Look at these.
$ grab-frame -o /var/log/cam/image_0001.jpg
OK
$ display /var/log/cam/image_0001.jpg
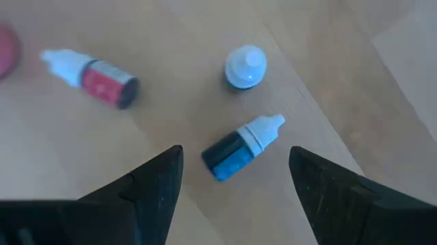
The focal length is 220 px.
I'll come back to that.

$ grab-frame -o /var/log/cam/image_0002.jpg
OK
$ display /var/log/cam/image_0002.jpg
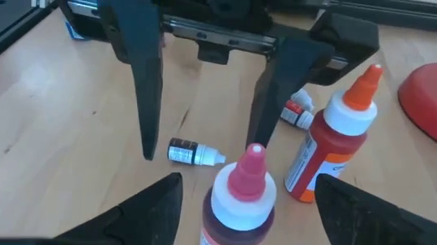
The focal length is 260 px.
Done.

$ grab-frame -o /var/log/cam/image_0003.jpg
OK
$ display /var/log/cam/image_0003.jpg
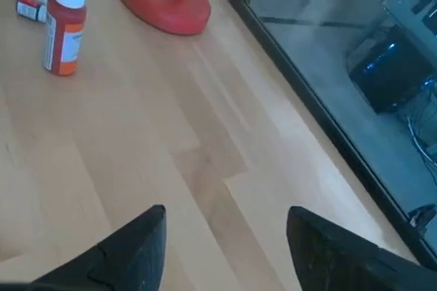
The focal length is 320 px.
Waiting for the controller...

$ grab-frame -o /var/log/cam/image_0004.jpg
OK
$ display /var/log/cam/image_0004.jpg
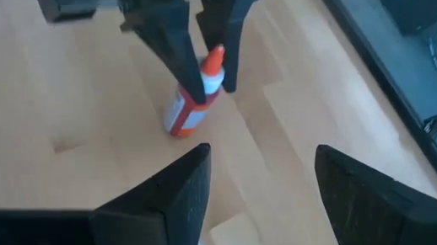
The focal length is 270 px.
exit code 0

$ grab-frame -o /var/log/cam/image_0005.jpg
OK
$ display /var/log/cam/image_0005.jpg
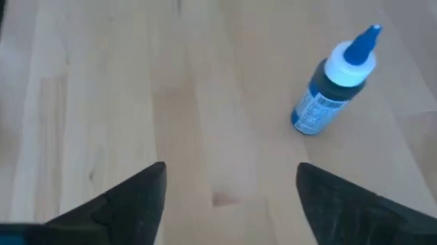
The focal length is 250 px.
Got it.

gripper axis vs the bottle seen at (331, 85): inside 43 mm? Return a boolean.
False

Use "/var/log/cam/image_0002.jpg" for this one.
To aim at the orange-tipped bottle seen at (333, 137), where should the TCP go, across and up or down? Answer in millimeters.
54 mm to the right and 4 mm up, roughly.

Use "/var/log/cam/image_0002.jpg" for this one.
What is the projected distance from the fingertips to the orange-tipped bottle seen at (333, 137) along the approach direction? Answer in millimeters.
Approx. 55 mm.

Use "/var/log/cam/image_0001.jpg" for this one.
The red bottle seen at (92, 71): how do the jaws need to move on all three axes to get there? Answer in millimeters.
74 mm to the left, 41 mm up and 16 mm forward to get there.

